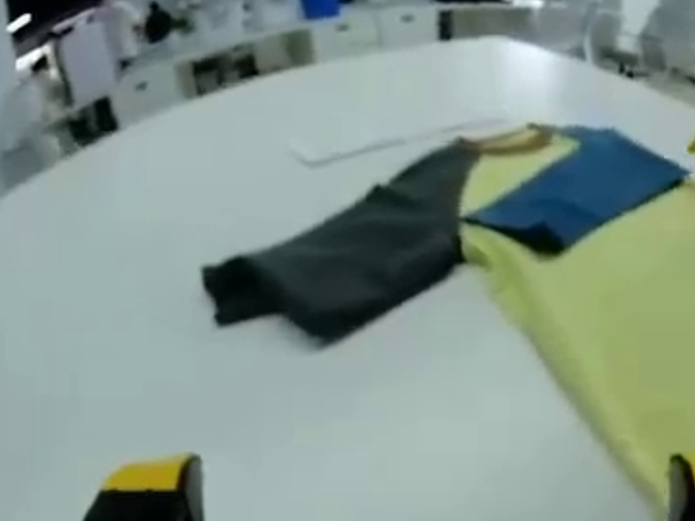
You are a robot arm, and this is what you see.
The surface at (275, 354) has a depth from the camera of 27.3 centimeters.
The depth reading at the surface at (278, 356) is 27.2 centimeters.
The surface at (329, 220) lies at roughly 38.0 centimeters from the camera.
